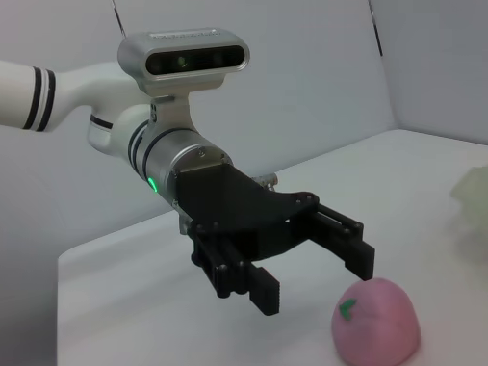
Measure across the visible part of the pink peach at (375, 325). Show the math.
True size ≈ 6.4 cm
Endpoints: (332, 336), (416, 315)
Apparent size = √((416 - 332)² + (336 - 315)²) = 87 px
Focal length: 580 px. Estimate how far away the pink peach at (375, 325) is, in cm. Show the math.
Depth = focal length × true size / apparent size = 580 × 6.4 / 87 = 42.7 cm
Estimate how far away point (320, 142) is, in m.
1.00
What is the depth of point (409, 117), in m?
0.98
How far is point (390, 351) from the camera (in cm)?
41.5
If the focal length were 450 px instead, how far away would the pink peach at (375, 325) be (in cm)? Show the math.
Depth = focal length × true size / apparent size = 450 × 6.4 / 87 = 33.1 cm
